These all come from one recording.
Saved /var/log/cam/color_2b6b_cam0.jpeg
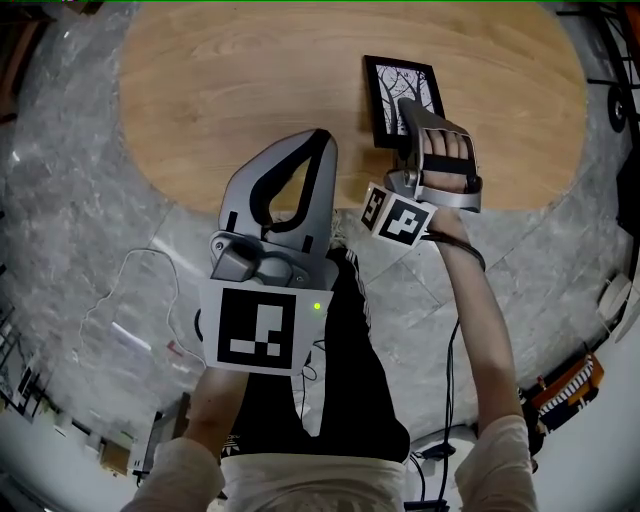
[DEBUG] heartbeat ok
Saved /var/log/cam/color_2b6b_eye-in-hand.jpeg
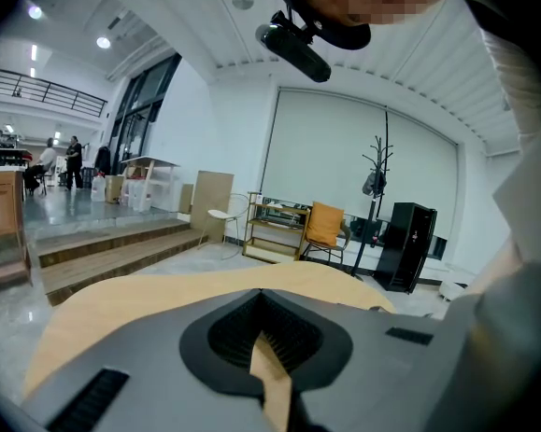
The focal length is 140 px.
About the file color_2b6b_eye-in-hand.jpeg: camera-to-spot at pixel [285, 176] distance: 1.98 m
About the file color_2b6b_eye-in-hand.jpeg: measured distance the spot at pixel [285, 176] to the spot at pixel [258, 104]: 1.20 m
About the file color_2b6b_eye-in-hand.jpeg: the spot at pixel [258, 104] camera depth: 1.80 m
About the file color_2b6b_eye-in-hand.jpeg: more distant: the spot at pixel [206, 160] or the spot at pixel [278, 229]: The spot at pixel [206, 160]
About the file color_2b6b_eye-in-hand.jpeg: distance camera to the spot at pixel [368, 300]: 0.42 m
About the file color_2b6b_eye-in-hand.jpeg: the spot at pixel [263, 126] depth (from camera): 1.81 m
